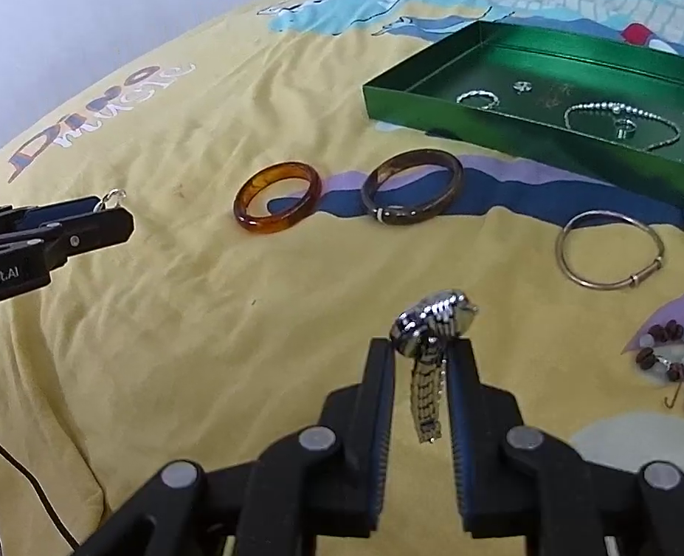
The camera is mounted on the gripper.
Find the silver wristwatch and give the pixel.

(435,312)

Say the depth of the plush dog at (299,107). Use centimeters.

Not in this picture.

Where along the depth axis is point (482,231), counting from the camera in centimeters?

27.7

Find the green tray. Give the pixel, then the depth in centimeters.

(499,132), 32.0 centimeters

